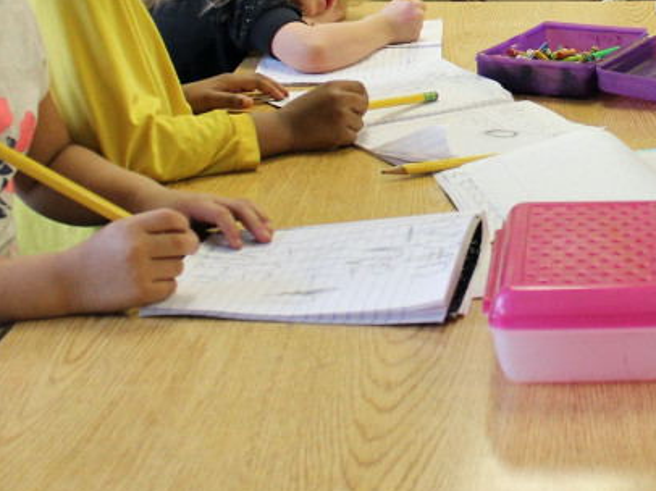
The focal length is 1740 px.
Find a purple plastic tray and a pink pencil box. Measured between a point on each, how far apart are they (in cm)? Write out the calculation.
Purple plastic tray: at (555, 68), depth ≈ 178.0 cm
Pink pencil box: at (593, 293), depth ≈ 106.3 cm
Gap across the image ≈ 16.7 cm
Depth gap = 178.0 - 106.3 = 71.7 cm
Straight-line distance = √(gap across the image² + depth gap²) = √(16.7² + 71.7²) = 73.6 cm
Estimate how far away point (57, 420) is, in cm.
105.3
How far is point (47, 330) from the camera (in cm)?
117.6
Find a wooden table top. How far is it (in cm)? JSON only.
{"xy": [498, 440], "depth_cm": 103.1}
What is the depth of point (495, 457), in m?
1.012
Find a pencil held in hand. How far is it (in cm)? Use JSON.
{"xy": [44, 175], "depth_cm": 118.3}
